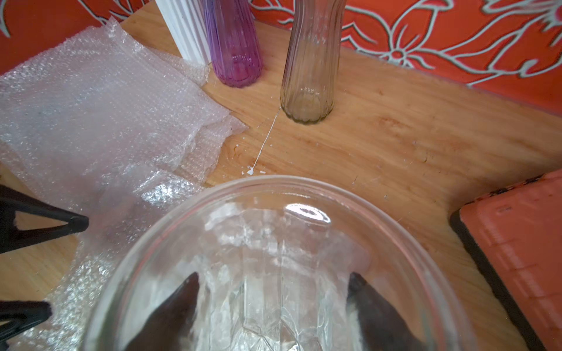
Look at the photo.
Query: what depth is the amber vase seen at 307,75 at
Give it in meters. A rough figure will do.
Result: about 0.31 m
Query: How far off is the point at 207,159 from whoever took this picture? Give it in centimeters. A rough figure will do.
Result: about 35 cm
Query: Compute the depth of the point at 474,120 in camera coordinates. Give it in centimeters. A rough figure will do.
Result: about 37 cm
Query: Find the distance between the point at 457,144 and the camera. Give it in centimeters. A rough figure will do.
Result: about 35 cm
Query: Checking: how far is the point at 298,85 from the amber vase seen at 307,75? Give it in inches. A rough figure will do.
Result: about 1 in
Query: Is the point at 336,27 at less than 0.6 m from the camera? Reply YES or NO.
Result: YES
